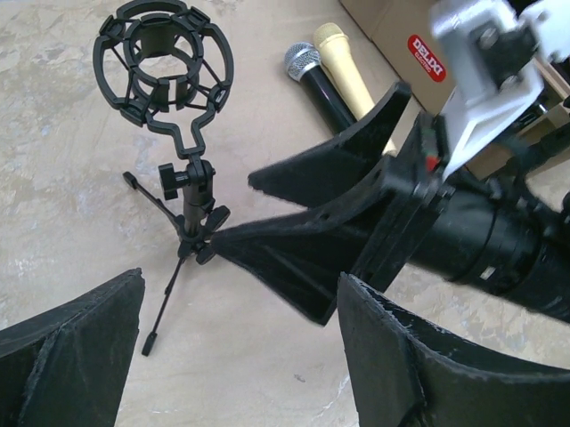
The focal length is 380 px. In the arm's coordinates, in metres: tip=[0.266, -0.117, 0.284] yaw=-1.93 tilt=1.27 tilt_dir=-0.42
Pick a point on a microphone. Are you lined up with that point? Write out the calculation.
Microphone: pixel (306, 73)
Where the gripper would land if it went straight down: (199, 346)
Error right in the image ≈ 0.115 m
Error up in the image ≈ 0.350 m
Image right, in the arm's axes = (cos(yaw), sin(yaw)) = (cos(-1.93), sin(-1.93)) = (-0.352, -0.936)
Image up, in the arm's axes = (-sin(yaw), cos(yaw)) = (0.936, -0.352)
Move = error right × image right + error up × image up = 0.115 × (-0.352, -0.936) + 0.350 × (0.936, -0.352) = (0.287, -0.231) m
Target = tip + move = (0.266, -0.117) + (0.287, -0.231) = (0.553, -0.348) m
Distance to move = √(0.287² + (-0.231)²) = 0.368 m
Lined up (within 0.02 m)? 0.368 ≥ 0.02, so no
